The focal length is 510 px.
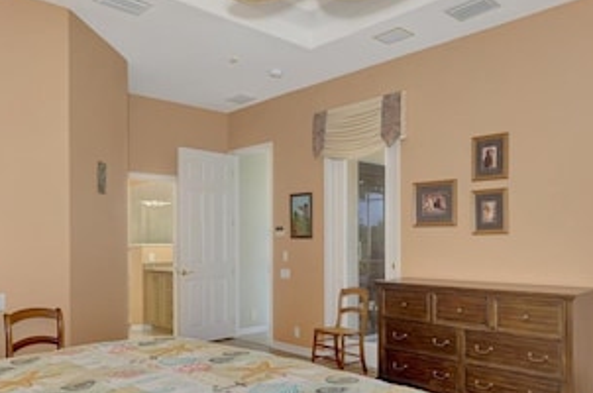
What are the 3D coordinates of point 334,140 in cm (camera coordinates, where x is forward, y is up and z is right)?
(520, 55, 41)

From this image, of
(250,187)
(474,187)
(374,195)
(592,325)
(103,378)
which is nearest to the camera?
(103,378)

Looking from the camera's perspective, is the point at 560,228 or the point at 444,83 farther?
the point at 444,83

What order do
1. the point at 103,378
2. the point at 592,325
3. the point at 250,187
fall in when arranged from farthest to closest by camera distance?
1. the point at 250,187
2. the point at 592,325
3. the point at 103,378

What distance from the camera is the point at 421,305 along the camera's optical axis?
12.3 ft

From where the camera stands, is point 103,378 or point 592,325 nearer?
point 103,378

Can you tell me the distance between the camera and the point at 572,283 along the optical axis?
346cm

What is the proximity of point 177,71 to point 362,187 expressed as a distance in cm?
214

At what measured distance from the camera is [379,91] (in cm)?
486

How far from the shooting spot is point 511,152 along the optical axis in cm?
386

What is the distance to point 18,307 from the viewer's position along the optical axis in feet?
11.6

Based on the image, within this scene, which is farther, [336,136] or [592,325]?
[336,136]

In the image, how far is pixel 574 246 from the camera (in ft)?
11.4

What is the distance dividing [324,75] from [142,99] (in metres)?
2.11

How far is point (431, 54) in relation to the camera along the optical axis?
14.6ft

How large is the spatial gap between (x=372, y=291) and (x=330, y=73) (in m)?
2.24

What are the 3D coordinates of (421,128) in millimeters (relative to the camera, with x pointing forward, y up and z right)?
(4480, 585, 1117)

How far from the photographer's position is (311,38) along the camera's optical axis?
452cm

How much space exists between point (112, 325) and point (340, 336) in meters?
1.97

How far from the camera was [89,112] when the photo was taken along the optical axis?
4.09m

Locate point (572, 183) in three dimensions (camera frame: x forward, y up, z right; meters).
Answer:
(3.52, 0.08, 1.97)

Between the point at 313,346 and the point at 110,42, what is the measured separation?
3.34 meters

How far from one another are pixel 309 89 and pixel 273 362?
12.8 ft
